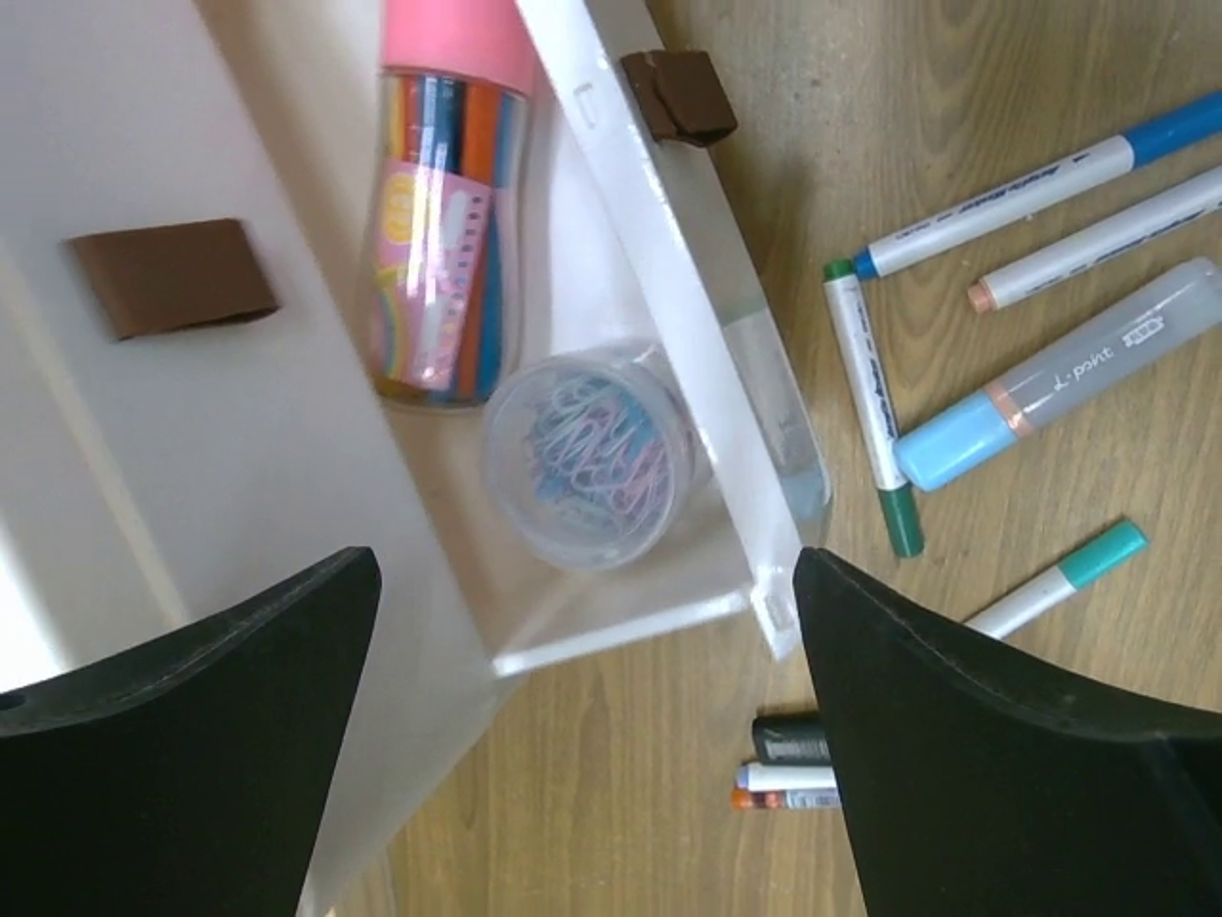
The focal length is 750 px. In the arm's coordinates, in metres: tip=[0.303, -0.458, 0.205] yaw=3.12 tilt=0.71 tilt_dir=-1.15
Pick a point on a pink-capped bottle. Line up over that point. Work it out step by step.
Pink-capped bottle: pixel (455, 56)
Spot straight below the gripper: (661, 494)
Offset right in the image ≈ -0.057 m
Offset up in the image ≈ 0.111 m
Image right, in the arm's axes = (cos(yaw), sin(yaw)) = (cos(3.12), sin(3.12)) = (-1.000, 0.022)
Image up, in the arm's axes = (-sin(yaw), cos(yaw)) = (-0.022, -1.000)
Move = offset right × image right + offset up × image up = -0.057 × (-1.000, 0.022) + 0.111 × (-0.022, -1.000) = (0.055, -0.112) m
Goal = tip + move = (0.303, -0.458) + (0.055, -0.112) = (0.358, -0.570) m
Length of the move = √(0.055² + (-0.112)²) = 0.125 m
Lined up already (within 0.02 m)? 0.125 ≥ 0.02, so no
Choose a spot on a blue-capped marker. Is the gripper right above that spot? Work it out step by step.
Blue-capped marker: pixel (1194, 123)
Spot straight below the gripper: (661, 494)
Offset right in the image ≈ 0.138 m
Offset up in the image ≈ 0.102 m
Image right, in the arm's axes = (cos(yaw), sin(yaw)) = (cos(3.12), sin(3.12)) = (-1.000, 0.022)
Image up, in the arm's axes = (-sin(yaw), cos(yaw)) = (-0.022, -1.000)
Move = offset right × image right + offset up × image up = 0.138 × (-1.000, 0.022) + 0.102 × (-0.022, -1.000) = (-0.140, -0.099) m
Goal = tip + move = (0.303, -0.458) + (-0.140, -0.099) = (0.163, -0.557) m
Length of the move = √((-0.140)² + (-0.099)²) = 0.171 m
Lined up (within 0.02 m)? 0.171 ≥ 0.02, so no
